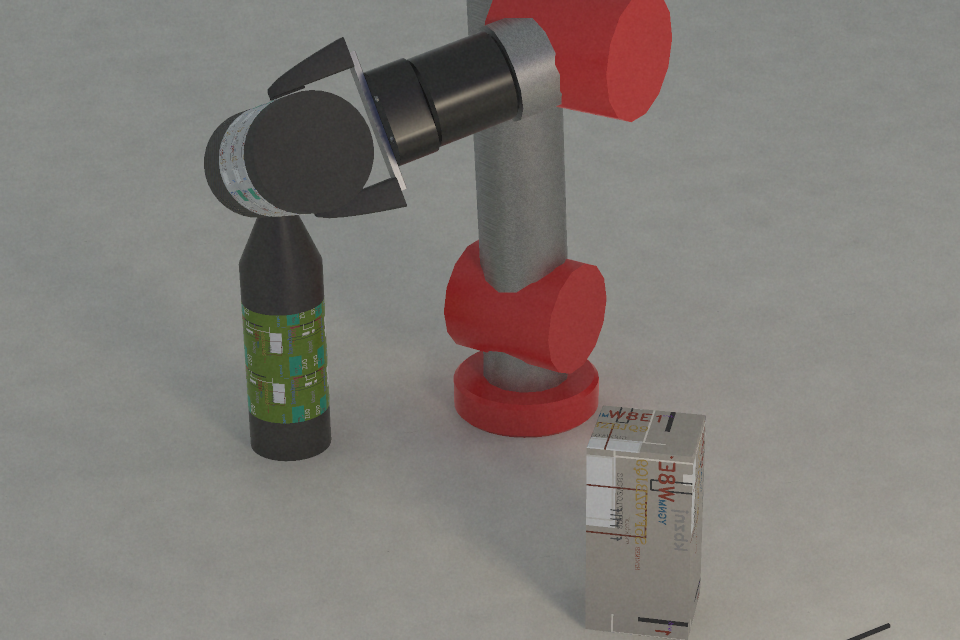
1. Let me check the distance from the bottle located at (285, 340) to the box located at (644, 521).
approximately 1.4 ft
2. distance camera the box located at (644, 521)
approximately 5.8 ft
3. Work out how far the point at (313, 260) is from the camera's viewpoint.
approximately 6.7 ft
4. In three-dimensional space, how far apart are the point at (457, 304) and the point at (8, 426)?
approximately 1.5 ft
